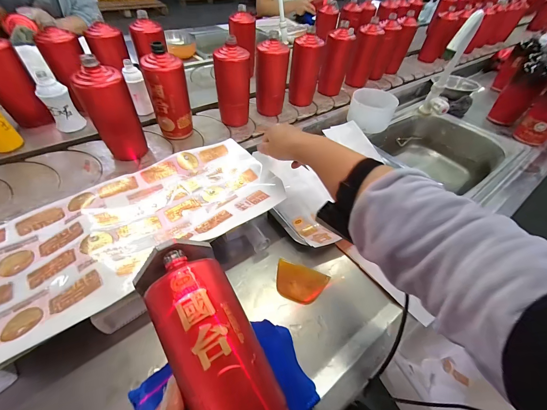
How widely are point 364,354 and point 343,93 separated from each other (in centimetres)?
80.6

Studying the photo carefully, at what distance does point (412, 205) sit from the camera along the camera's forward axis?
0.786 feet

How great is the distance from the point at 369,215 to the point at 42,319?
1.311 feet

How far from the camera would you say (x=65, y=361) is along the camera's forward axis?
304 mm

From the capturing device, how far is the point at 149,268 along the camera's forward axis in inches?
11.25

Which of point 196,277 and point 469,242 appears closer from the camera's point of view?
point 469,242

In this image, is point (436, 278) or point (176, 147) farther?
point (176, 147)

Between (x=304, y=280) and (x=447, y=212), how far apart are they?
0.770 ft

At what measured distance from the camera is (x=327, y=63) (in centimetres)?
77.8

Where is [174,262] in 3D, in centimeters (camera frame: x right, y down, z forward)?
(-11.2, 6.5, 27.9)

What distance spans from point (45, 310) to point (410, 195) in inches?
17.34

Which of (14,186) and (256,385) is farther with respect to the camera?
(14,186)

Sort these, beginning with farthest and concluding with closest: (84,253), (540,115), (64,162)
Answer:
(540,115) > (64,162) > (84,253)

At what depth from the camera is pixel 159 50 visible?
484 mm

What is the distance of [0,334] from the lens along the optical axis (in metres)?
0.28

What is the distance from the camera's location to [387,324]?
35.3 cm

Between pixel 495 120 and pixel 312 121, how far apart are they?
70.4 centimetres

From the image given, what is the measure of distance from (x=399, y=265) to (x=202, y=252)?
0.23 m

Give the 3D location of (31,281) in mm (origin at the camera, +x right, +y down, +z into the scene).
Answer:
(-322, 102, 329)

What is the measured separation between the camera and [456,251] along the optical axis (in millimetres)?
202

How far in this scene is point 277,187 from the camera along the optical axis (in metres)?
0.45

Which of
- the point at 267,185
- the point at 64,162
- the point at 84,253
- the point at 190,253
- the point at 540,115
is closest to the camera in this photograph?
the point at 190,253

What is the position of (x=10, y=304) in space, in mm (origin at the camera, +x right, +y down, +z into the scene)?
(-329, 125, 309)
